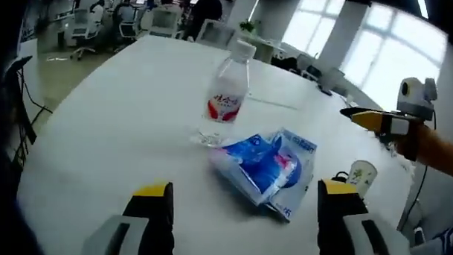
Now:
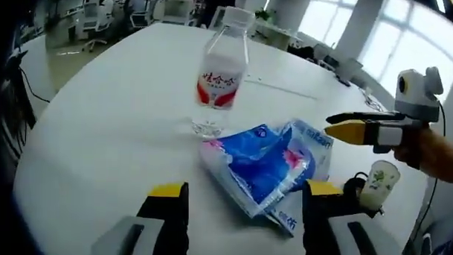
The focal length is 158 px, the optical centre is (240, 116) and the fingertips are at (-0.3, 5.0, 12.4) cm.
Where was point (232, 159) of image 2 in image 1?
[242, 160]
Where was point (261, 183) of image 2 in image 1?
[260, 179]
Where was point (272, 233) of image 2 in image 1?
[271, 220]
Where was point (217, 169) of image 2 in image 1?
[228, 170]
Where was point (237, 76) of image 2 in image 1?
[241, 96]
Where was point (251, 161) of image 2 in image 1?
[254, 162]
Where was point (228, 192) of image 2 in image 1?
[238, 187]
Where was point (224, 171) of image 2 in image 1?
[234, 171]
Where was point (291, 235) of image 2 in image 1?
[288, 221]
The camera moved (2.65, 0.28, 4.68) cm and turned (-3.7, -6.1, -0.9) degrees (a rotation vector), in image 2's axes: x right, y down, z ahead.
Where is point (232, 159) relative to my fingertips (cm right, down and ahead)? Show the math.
Match in image 1: (242, 160)
Lens distortion: small
With the camera's turn undone = (242, 160) rotated by (3.7, 6.1, 0.9) degrees = (258, 150)
Parallax in x = 258 - 232 = 26 px
Pixels from centre = 258 - 240 = 18 px
Depth = (focal length * move right - pixels from centre * move ahead) / parallax = (158 * 2.65 - 18 * 4.68) / 26 = (418.7 - 84.24) / 26 = 334.46 / 26 = 12.9 cm
Right of the camera = (x - centre x) * depth / focal length = (232 - 240) * 12.9 / 158 = -0.7 cm
Down from the camera = (y - centre y) * depth / focal length = (159 - 116) * 12.9 / 158 = 3.5 cm
Offset = (right, down, depth) - fingertips = (-0.7, 3.5, 12.9) - (-0.3, 5.0, 12.4) = (-0.4, -1.5, 0.5) cm
Between the fingers? maybe
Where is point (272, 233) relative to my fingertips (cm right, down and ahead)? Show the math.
Match in image 1: (271, 220)
Lens distortion: too large to triangulate
Depth ≈ 14.5 cm
Right of the camera ≈ 3.7 cm
Down from the camera ≈ 13.6 cm
Offset = (right, down, depth) - fingertips = (3.7, 13.6, 14.5) - (-0.3, 5.0, 12.4) = (4.0, 8.6, 2.1) cm
Between the fingers? no
